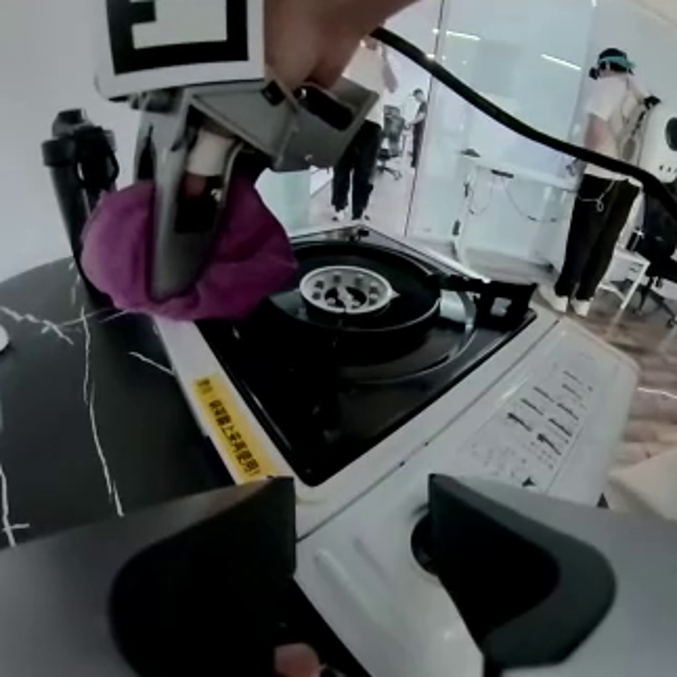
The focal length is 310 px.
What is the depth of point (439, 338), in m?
0.189
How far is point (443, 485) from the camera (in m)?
0.086
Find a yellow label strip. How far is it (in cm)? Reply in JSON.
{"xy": [221, 413], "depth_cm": 13.1}
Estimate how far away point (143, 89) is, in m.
0.081
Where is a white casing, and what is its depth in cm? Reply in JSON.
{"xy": [529, 395], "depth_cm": 15.4}
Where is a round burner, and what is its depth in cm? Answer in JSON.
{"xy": [357, 292], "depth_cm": 23.7}
